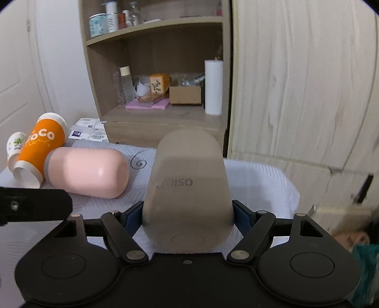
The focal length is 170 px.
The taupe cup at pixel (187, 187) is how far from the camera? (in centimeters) Estimated at 11.5 centimetres.
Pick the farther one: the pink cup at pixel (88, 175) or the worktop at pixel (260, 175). Farther: the worktop
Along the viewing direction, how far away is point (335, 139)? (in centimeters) It's roughly 35.3 centimetres from the lens.
